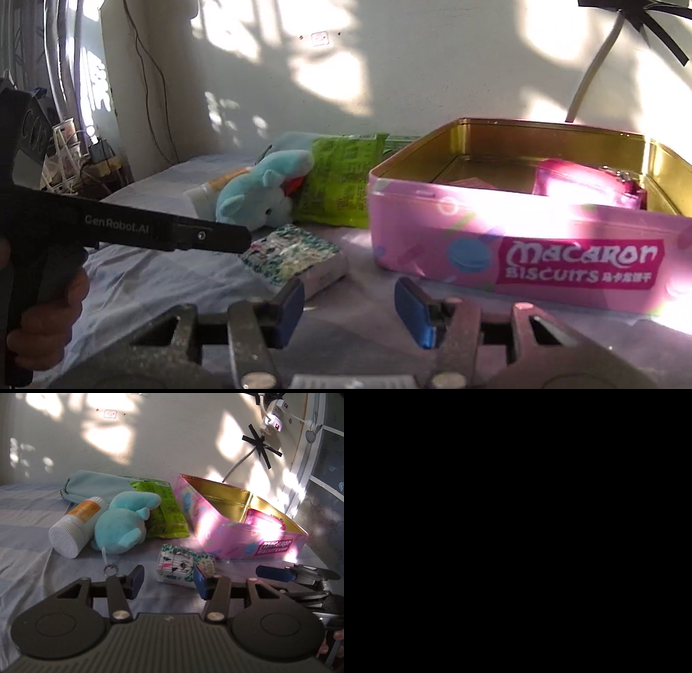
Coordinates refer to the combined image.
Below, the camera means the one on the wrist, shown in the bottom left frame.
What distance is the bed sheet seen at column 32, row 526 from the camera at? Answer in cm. 20.8
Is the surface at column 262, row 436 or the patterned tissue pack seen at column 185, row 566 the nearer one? patterned tissue pack seen at column 185, row 566
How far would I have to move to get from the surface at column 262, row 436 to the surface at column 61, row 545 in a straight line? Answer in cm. 64.1
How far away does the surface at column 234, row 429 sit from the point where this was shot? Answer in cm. 41.1
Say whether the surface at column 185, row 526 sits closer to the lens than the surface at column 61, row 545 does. No.
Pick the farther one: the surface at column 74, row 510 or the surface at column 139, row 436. surface at column 139, row 436
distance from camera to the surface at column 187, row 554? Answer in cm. 21.4
